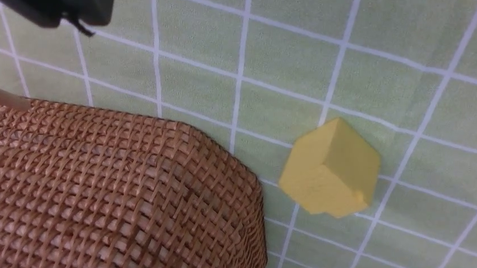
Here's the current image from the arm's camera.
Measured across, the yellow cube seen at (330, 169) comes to 0.054 meters.
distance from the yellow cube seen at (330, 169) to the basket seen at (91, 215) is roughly 0.124 meters
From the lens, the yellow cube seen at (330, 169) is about 0.245 meters away.
